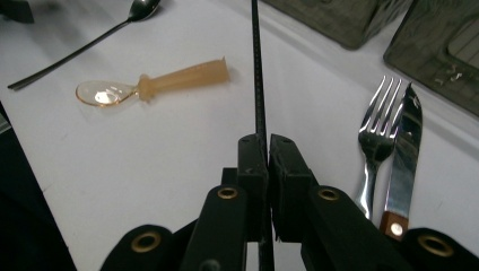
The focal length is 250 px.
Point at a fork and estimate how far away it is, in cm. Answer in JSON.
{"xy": [376, 138], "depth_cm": 17.3}
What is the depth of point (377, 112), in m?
0.184
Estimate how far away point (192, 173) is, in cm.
17.6
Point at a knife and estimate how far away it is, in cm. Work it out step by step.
Pixel: (394, 219)
Opposite edges: (393, 160), (416, 164)
Apparent size = √((416 - 393)² + (164 - 160)²) = 23 px
Real size ≈ 1.4 cm
Distance = focal length · real size / apparent size = 250 · 1.4 / 23 = 15.2 cm
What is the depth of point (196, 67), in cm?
20.8
